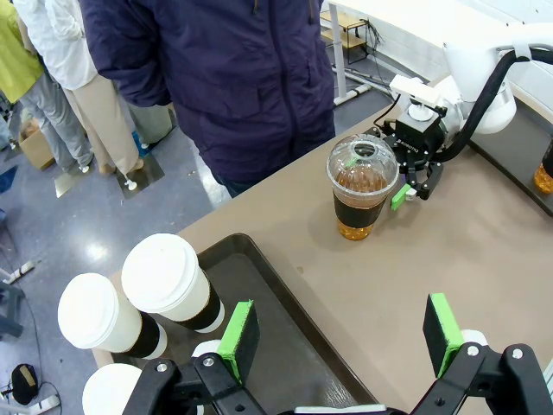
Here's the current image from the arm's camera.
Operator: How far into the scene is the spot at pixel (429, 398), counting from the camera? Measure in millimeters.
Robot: About 68 mm.
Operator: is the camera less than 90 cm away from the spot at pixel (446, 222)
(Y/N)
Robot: Y.
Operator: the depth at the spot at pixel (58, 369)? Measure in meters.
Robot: About 1.228 m.
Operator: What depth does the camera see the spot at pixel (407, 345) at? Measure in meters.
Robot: About 0.387 m.
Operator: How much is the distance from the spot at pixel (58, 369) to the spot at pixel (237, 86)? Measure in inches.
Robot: About 66.4 in.
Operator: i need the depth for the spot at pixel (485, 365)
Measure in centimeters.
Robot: About 7.8 cm.
